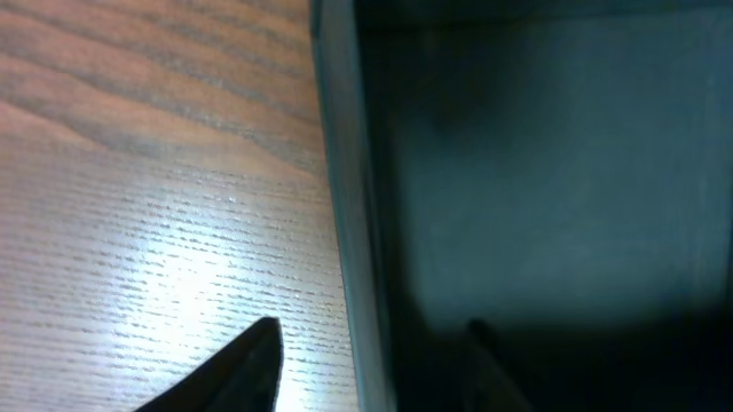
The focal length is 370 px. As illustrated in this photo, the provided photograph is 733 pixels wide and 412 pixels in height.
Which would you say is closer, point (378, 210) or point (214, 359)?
point (214, 359)

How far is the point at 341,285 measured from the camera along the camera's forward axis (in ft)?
0.542

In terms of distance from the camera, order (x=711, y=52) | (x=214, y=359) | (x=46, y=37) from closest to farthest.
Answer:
(x=214, y=359) < (x=46, y=37) < (x=711, y=52)

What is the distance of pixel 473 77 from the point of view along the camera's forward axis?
0.153 meters

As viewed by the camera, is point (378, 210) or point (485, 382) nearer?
point (485, 382)

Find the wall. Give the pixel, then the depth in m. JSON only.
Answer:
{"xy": [343, 172], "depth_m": 0.146}

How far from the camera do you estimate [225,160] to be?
0.147m

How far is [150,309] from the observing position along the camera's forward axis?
15.4 cm

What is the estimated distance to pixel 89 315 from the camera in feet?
0.495

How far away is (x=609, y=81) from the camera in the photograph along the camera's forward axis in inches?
6.39

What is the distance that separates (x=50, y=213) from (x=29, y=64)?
2.13 inches

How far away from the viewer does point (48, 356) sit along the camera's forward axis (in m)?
0.152

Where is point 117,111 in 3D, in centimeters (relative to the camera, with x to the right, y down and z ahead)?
(-9.5, -3.5, 13.8)

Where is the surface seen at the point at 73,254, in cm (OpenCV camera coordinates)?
(-11.7, 1.9, 14.5)

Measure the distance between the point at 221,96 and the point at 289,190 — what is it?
4.4 cm

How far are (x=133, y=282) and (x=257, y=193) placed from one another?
6.2cm

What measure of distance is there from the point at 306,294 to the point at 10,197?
0.386 feet

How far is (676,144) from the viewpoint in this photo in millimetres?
173
